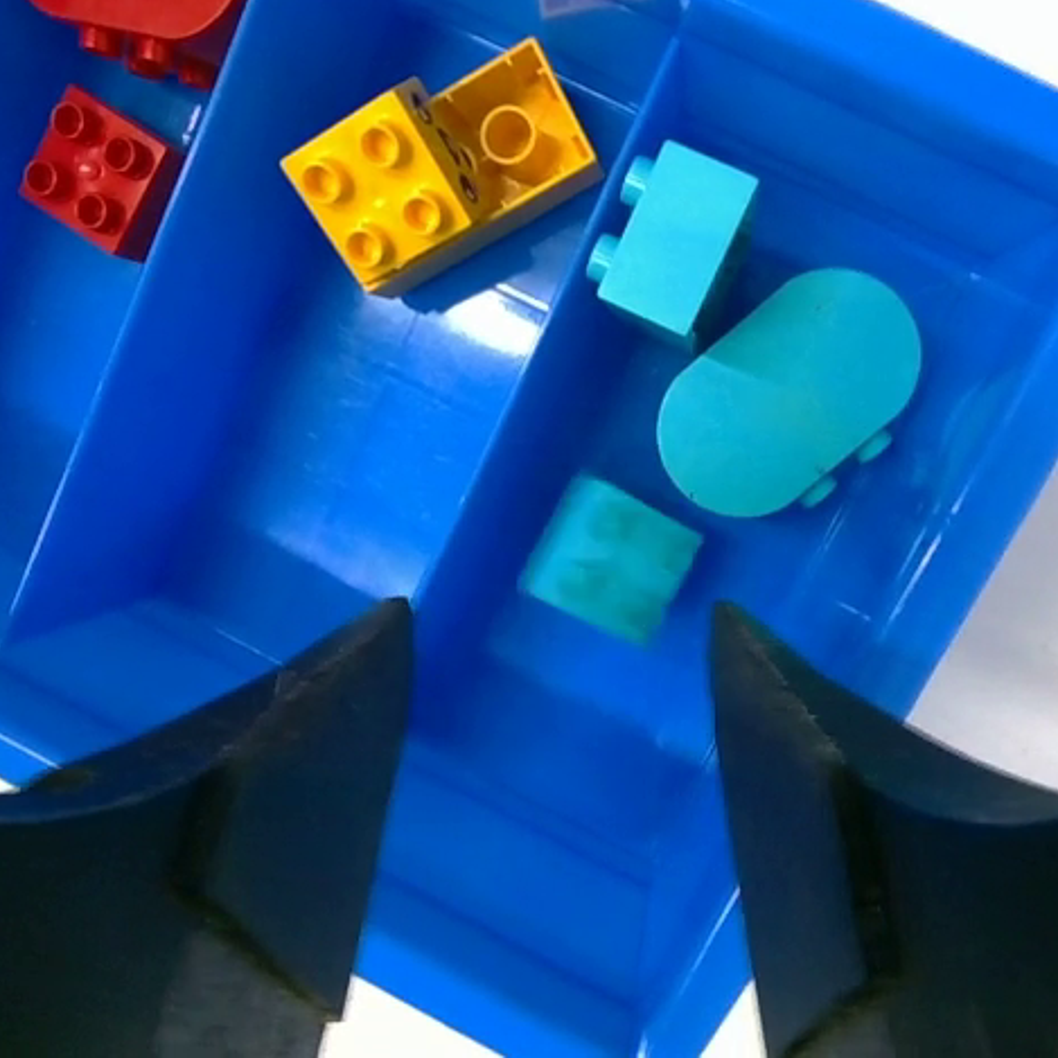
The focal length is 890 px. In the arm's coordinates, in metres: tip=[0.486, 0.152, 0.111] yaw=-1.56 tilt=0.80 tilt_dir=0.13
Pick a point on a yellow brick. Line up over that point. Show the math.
Yellow brick: pixel (386, 179)
Where the gripper would land: (606, 566)
Error right in the picture ≈ -0.044 m
Error up in the picture ≈ 0.086 m
Picture right, in the arm's axes = (cos(yaw), sin(yaw)) = (cos(-1.56), sin(-1.56)) = (0.011, -1.000)
Picture up, in the arm's axes = (-sin(yaw), cos(yaw)) = (1.000, 0.011)
Move = error right × picture right + error up × picture up = -0.044 × (0.011, -1.000) + 0.086 × (1.000, 0.011) = (0.086, 0.045) m
Target = tip + move = (0.486, 0.152) + (0.086, 0.045) = (0.572, 0.197) m
Distance to move = √(0.086² + 0.045²) = 0.097 m
Lined up already (within 0.02 m)? 0.097 ≥ 0.02, so no
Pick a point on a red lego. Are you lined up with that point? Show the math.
Red lego: pixel (102, 177)
Where the gripper would land: (606, 566)
Error right in the picture ≈ -0.129 m
Error up in the picture ≈ 0.098 m
Picture right, in the arm's axes = (cos(yaw), sin(yaw)) = (cos(-1.56), sin(-1.56)) = (0.011, -1.000)
Picture up, in the arm's axes = (-sin(yaw), cos(yaw)) = (1.000, 0.011)
Move = error right × picture right + error up × picture up = -0.129 × (0.011, -1.000) + 0.098 × (1.000, 0.011) = (0.097, 0.130) m
Target = tip + move = (0.486, 0.152) + (0.097, 0.130) = (0.583, 0.282) m
Distance to move = √(0.097² + 0.130²) = 0.162 m
Lined up (within 0.02 m)? 0.162 ≥ 0.02, so no
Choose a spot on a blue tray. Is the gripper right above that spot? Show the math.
Blue tray: pixel (136, 477)
Where the gripper would land: (606, 566)
Error right in the picture ≈ -0.114 m
Error up in the picture ≈ 0.022 m
Picture right, in the arm's axes = (cos(yaw), sin(yaw)) = (cos(-1.56), sin(-1.56)) = (0.011, -1.000)
Picture up, in the arm's axes = (-sin(yaw), cos(yaw)) = (1.000, 0.011)
Move = error right × picture right + error up × picture up = -0.114 × (0.011, -1.000) + 0.022 × (1.000, 0.011) = (0.021, 0.114) m
Target = tip + move = (0.486, 0.152) + (0.021, 0.114) = (0.507, 0.266) m
Distance to move = √(0.021² + 0.114²) = 0.116 m
Lined up (within 0.02 m)? 0.116 ≥ 0.02, so no
